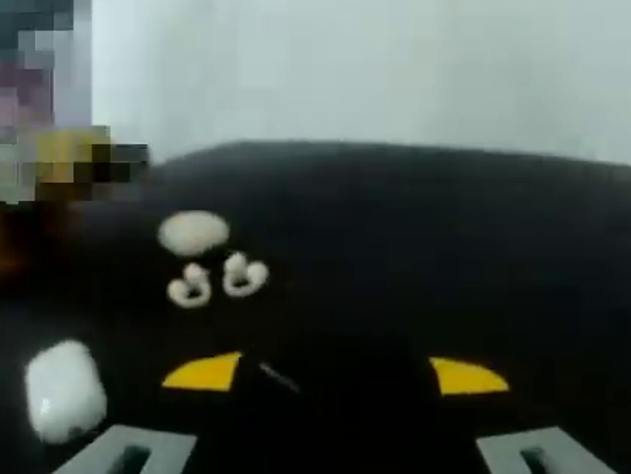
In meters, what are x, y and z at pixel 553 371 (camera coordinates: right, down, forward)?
(0.098, 0.060, 0.101)

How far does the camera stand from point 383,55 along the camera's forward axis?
0.481m

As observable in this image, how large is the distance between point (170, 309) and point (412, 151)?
16.43 inches

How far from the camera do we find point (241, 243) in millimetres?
258

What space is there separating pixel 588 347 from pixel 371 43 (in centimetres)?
54.3

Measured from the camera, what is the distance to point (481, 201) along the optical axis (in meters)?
0.269

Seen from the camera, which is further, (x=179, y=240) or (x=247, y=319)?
(x=179, y=240)

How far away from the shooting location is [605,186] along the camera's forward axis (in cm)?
25.3

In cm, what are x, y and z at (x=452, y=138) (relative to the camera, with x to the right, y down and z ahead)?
(22.3, -15.8, 47.9)

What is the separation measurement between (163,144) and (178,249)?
1.025 m

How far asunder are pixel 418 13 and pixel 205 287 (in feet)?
1.621

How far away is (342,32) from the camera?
1.654 ft

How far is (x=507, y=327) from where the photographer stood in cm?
13.2

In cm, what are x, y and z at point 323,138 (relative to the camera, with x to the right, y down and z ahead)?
(1.6, -20.2, 64.9)

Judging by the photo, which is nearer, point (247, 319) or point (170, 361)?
point (170, 361)

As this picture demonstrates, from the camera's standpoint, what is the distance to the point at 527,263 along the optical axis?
0.173 m

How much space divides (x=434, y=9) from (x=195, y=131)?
766 mm

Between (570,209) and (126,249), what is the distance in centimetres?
41.5

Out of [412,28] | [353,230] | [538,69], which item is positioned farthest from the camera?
[412,28]

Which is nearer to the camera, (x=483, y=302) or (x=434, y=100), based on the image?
(x=483, y=302)

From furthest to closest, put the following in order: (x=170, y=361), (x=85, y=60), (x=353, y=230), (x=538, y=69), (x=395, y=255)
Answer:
1. (x=85, y=60)
2. (x=538, y=69)
3. (x=353, y=230)
4. (x=395, y=255)
5. (x=170, y=361)

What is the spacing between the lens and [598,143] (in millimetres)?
318

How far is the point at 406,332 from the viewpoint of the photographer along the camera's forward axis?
14.6 cm
